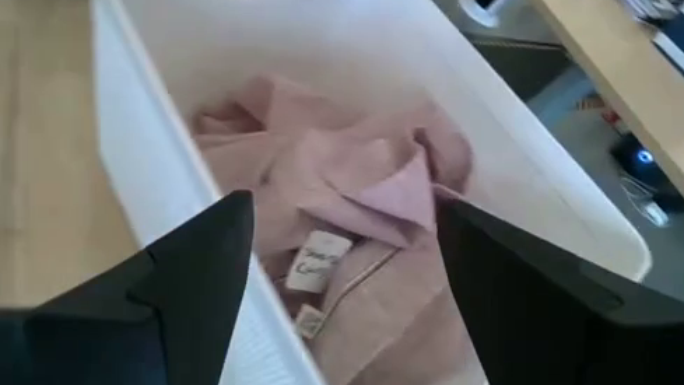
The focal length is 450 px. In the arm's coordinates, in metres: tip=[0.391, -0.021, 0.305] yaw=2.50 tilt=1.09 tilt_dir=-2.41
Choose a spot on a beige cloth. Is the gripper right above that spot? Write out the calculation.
Beige cloth: at (340, 167)
Where the gripper would land: below the image
Error right in the image ≈ 0.084 m
Error up in the image ≈ 0.151 m
Image right, in the arm's axes = (cos(yaw), sin(yaw)) = (cos(2.50), sin(2.50)) = (-0.801, 0.598)
Image up, in the arm's axes = (-sin(yaw), cos(yaw)) = (-0.598, -0.801)
Move = error right * image right + error up * image up = 0.084 * (-0.801, 0.598) + 0.151 * (-0.598, -0.801) = (-0.158, -0.071) m
Target = tip + move = (0.391, -0.021) + (-0.158, -0.071) = (0.233, -0.092) m
Distance to move = sqrt((-0.158)^2 + (-0.071)^2) = 0.173 m
Lined up (within 0.02 m)? 0.173 >= 0.02, so no
